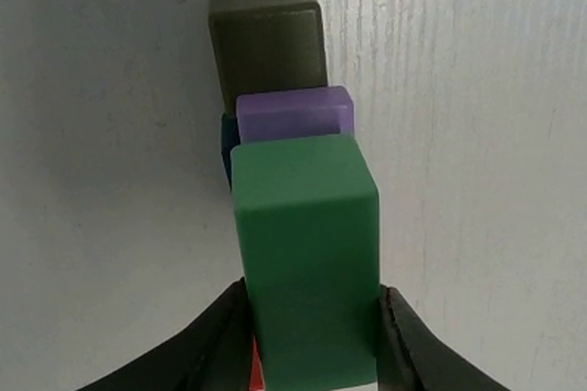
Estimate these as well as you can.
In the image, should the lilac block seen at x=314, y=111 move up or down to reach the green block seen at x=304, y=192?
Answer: down
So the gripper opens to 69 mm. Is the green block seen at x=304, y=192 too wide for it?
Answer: Nope.
